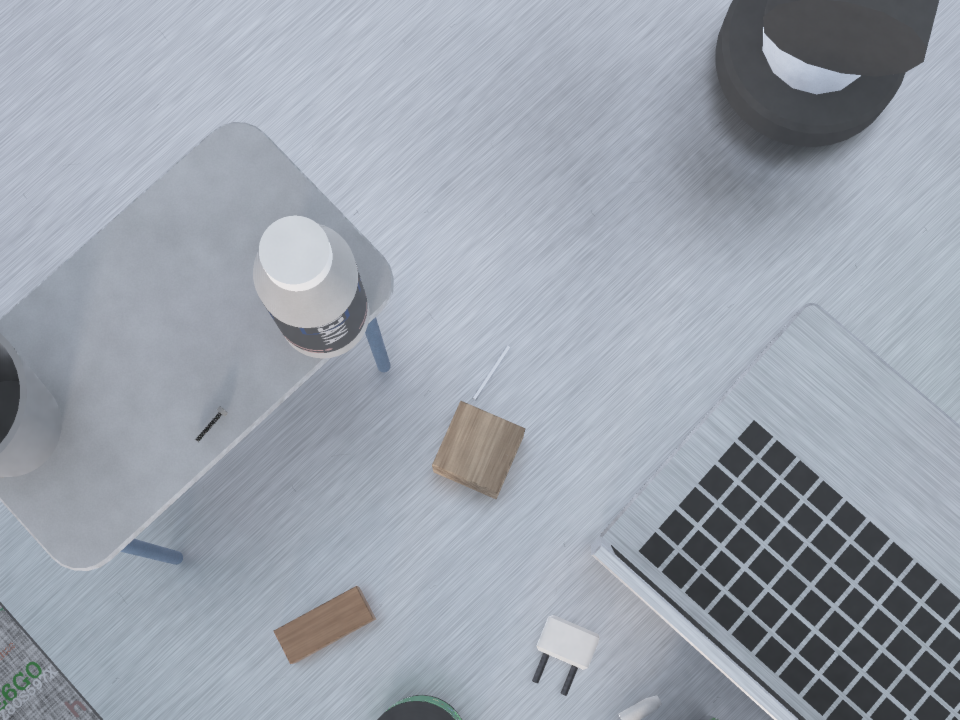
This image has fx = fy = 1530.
What depth does the camera see the block at x=324, y=625 at? No need to be exact. Answer: Roughly 928 mm.
For this image, is the camera closer to the spot at x=894, y=423 or not, when compared with the bottle at x=311, y=287? (Y/N) Answer: N.
Depth estimate for the spot at x=939, y=30, please. No need to be exact. Answer: Roughly 1026 mm.
